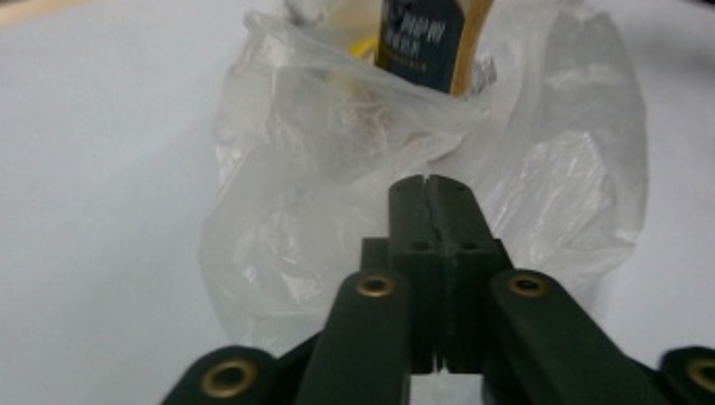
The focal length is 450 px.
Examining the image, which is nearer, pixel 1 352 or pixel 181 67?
pixel 1 352

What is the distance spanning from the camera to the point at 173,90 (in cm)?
29.6

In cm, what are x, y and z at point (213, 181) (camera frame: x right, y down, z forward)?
(-7.7, -1.1, 24.6)

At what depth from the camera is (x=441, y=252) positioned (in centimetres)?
8.1

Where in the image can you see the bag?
(568, 144)

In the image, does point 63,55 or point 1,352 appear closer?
point 1,352

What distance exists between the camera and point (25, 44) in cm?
32.2

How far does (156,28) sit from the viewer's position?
343mm

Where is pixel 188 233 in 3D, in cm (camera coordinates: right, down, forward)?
(-8.1, 1.5, 22.3)

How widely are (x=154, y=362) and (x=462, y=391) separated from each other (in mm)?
121

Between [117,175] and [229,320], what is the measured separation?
4.44 inches

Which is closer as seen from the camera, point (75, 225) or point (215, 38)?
point (75, 225)

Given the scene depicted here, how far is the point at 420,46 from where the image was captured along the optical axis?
0.688ft

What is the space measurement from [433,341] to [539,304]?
2.1cm

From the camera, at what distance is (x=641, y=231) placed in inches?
9.46

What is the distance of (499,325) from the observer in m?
0.066

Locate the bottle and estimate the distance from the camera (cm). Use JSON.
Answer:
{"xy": [441, 7], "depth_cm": 19.2}

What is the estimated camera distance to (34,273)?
0.204 meters

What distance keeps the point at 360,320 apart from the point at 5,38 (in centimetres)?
38.5
